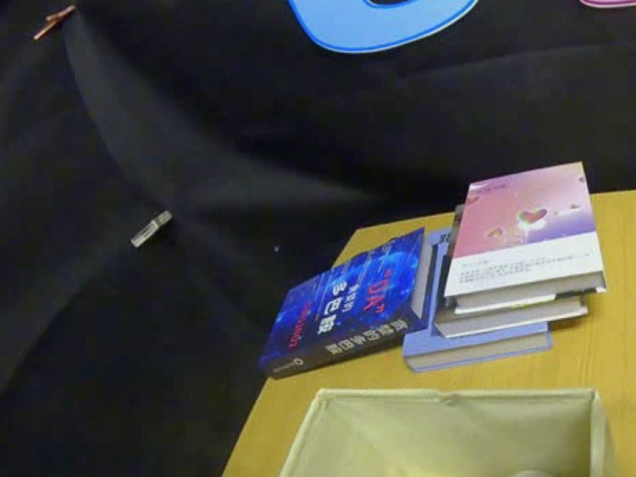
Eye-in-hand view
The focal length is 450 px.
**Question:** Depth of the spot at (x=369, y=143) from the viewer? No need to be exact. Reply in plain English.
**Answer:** 0.78 metres or so.

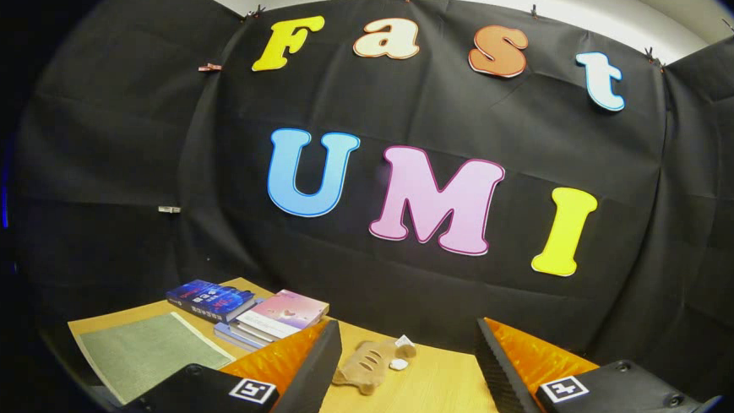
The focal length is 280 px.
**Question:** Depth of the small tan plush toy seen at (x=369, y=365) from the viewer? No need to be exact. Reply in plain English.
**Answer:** 0.51 metres or so.

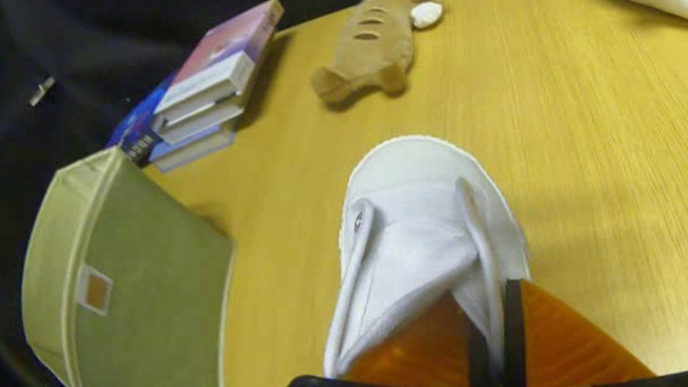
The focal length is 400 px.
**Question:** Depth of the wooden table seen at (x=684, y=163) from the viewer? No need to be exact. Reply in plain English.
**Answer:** 0.21 metres or so.

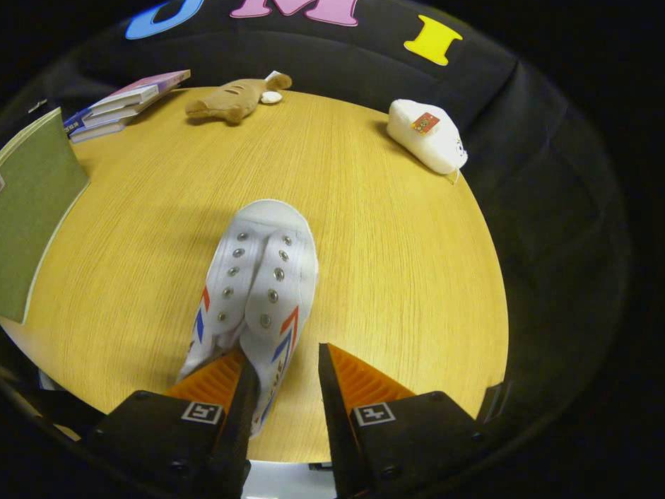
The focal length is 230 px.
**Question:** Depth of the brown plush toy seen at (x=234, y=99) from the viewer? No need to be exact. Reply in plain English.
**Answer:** 0.29 metres or so.

